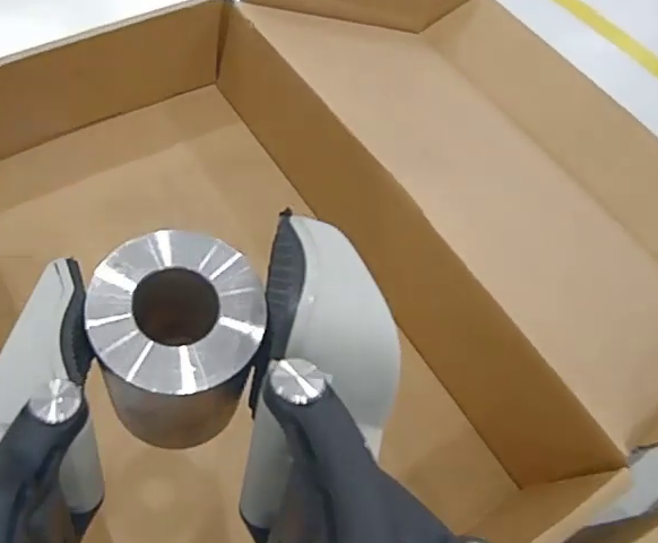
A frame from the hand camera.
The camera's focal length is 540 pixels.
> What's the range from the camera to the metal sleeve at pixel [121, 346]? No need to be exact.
About 0.10 m.
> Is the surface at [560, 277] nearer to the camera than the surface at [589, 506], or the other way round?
The surface at [589, 506].
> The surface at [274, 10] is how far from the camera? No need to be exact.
About 0.35 m.
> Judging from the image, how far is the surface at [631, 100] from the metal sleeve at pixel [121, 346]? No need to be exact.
About 1.73 m.
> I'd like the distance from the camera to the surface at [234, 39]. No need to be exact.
About 0.34 m.
